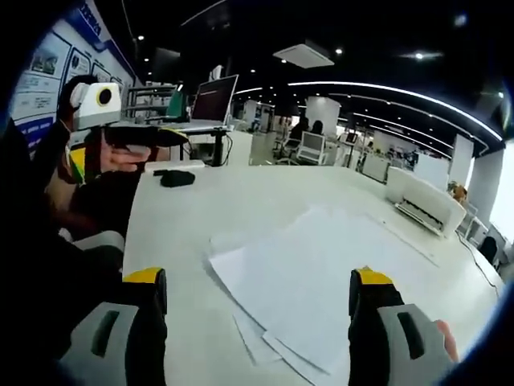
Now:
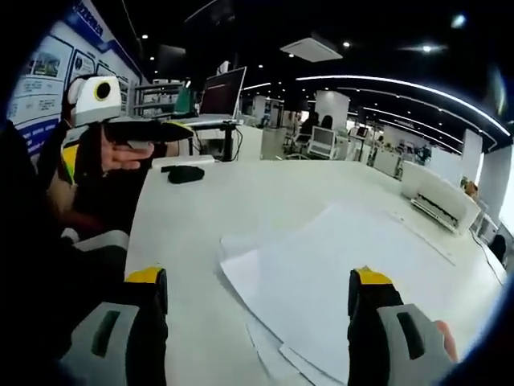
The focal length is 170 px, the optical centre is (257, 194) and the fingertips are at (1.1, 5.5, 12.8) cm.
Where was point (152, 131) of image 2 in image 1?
[150, 136]
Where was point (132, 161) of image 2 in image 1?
[129, 164]
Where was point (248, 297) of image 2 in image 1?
[235, 290]
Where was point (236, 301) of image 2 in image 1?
[224, 293]
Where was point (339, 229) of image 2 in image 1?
[323, 231]
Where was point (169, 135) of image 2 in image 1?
[166, 141]
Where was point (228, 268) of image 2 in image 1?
[217, 265]
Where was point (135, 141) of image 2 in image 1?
[133, 146]
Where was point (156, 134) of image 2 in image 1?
[153, 140]
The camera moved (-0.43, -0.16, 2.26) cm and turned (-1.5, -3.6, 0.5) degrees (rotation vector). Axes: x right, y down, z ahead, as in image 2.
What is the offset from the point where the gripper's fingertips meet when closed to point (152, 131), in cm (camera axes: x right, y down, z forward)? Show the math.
Match in image 1: (150, 136)
Lens distortion: too large to triangulate
Depth ~ 17.5 cm
Right of the camera ~ -13.3 cm
Down from the camera ~ -8.1 cm
Offset = (right, down, depth) - fingertips = (-13.3, -8.1, 17.5) - (1.1, 5.5, 12.8) = (-14.4, -13.6, 4.7) cm
If I closed now, would that point be between the fingertips? no
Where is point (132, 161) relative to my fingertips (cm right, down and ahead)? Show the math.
Match in image 1: (129, 164)
Lens distortion: too large to triangulate
Depth ~ 21.1 cm
Right of the camera ~ -19.7 cm
Down from the camera ~ -5.3 cm
Offset = (right, down, depth) - fingertips = (-19.7, -5.3, 21.1) - (1.1, 5.5, 12.8) = (-20.8, -10.8, 8.3) cm
If I closed now, would that point be between the fingertips? no
